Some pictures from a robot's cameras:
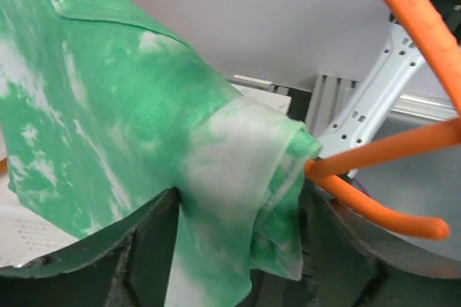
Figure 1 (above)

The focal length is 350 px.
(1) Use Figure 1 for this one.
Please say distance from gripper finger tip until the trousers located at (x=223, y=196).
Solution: My estimate: 0.6 inches.
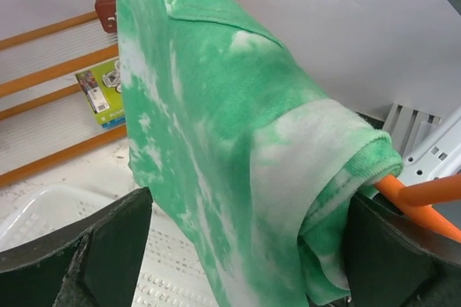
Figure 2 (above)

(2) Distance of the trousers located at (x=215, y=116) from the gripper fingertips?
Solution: I estimate 1.4 inches.
